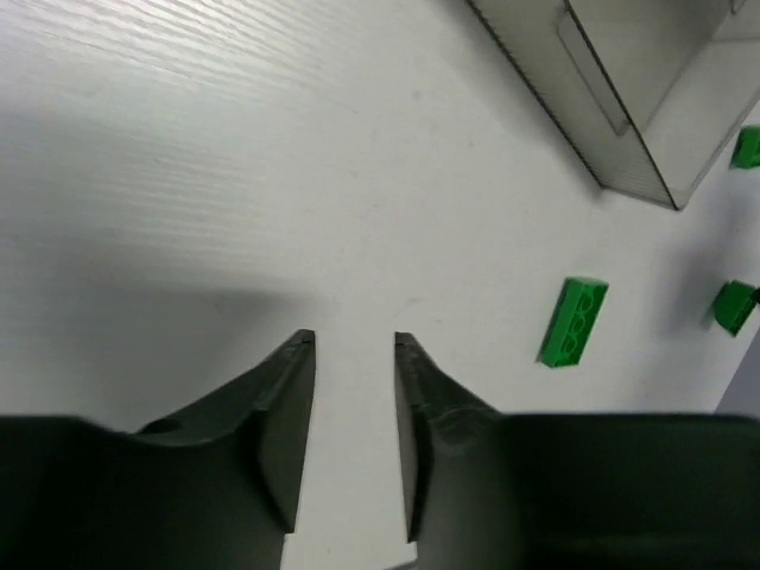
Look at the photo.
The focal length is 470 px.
State whether the small green brick at pixel (582, 297) appears left or right of the gripper. Use a full sentence.
=> From the hand's current position, the small green brick at pixel (582, 297) is to the right.
How far ahead of the fingertips, along the approach axis, is the small green brick at pixel (582, 297)? Measure in m. Use a full sentence.
=> The approach depth from the fingertips to the small green brick at pixel (582, 297) is about 0.113 metres.
